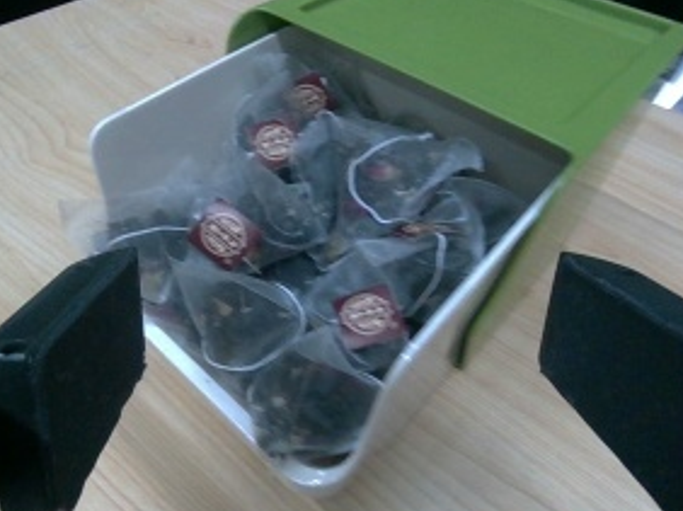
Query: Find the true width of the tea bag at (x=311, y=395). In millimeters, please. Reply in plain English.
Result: Maybe 37 mm.
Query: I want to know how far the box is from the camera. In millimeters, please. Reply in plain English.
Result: Maybe 201 mm.
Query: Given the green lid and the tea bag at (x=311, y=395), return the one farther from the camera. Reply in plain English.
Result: My answer is the green lid.
